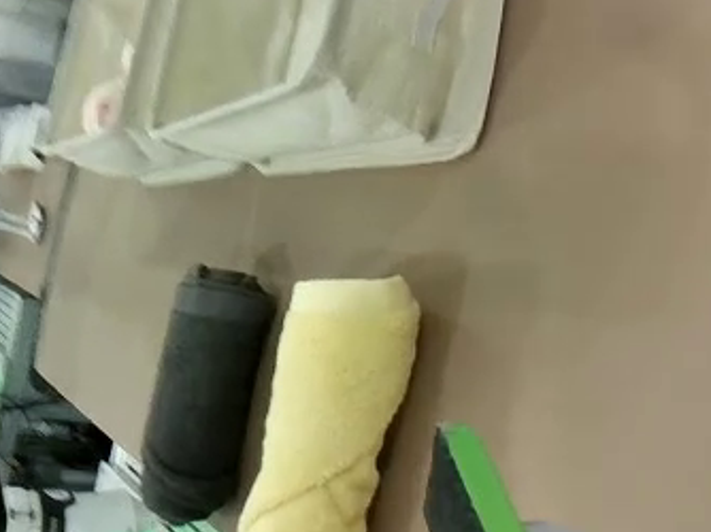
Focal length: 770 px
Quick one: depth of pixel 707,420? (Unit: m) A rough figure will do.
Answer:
0.32 m or so.
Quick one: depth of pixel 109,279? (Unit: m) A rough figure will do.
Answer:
0.99 m or so.
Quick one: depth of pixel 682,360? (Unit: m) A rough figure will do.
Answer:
0.34 m or so.
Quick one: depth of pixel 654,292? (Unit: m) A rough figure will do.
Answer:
0.36 m or so.
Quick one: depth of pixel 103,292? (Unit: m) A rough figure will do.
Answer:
1.00 m or so.
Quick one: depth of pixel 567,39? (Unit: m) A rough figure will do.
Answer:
0.44 m or so.
